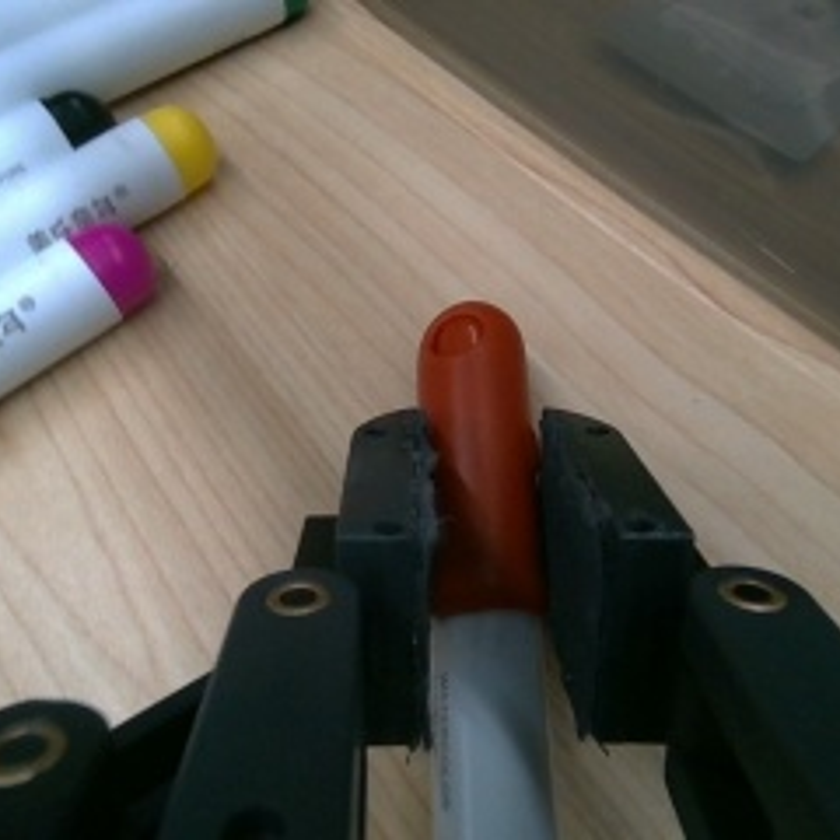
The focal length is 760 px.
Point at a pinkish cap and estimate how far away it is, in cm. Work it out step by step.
Pixel: (113, 253)
Edges: (98, 230), (147, 298)
Apparent size = sqrt((147 - 98)^2 + (298 - 230)^2) = 84 px
Physical size ≈ 1.3 cm
Distance from the camera = focal length * physical size / apparent size = 760 * 1.3 / 84 = 11.8 cm
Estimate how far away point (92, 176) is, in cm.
12.5
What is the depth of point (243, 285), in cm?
13.2
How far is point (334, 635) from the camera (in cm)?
6.2
